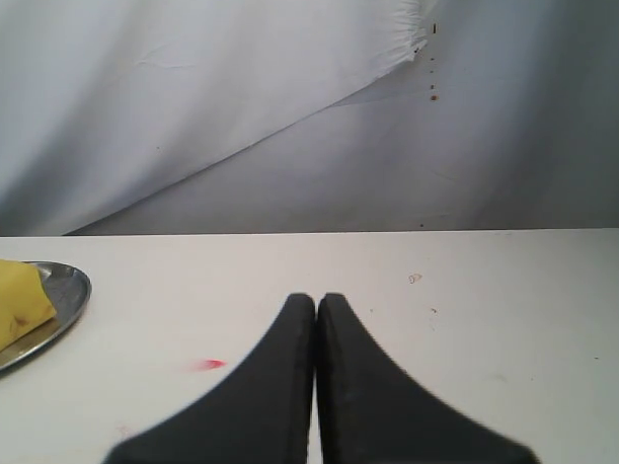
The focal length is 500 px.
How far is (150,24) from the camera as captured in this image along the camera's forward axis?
86.1 centimetres

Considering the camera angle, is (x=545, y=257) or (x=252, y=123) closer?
(x=545, y=257)

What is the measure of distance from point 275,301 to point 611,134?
2.312 ft

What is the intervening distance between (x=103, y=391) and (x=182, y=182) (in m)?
0.60

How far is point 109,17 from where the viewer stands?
2.820 ft

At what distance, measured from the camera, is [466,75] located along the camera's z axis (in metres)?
0.89

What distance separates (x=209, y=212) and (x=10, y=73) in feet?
1.41

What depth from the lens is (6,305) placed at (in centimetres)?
50.9

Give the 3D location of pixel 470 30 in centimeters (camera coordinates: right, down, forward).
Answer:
(27.7, -34.6, 85.6)

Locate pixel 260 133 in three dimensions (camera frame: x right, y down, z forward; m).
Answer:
(-0.092, -0.187, 0.936)

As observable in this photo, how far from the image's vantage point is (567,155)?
2.995 feet

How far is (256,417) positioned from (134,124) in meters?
0.94

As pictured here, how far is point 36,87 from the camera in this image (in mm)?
906

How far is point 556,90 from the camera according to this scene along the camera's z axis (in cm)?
87.1

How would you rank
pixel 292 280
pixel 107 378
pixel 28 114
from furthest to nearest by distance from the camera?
pixel 28 114 → pixel 292 280 → pixel 107 378

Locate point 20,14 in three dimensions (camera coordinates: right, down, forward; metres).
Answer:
(-0.504, -0.380, 0.867)

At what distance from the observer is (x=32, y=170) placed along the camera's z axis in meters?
0.96

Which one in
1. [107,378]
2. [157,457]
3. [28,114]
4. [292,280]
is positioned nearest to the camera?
[157,457]

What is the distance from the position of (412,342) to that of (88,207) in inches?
30.04

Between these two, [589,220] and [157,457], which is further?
[589,220]

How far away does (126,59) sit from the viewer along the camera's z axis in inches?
34.76

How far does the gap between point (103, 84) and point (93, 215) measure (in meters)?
0.27

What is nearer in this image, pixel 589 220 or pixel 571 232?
pixel 571 232
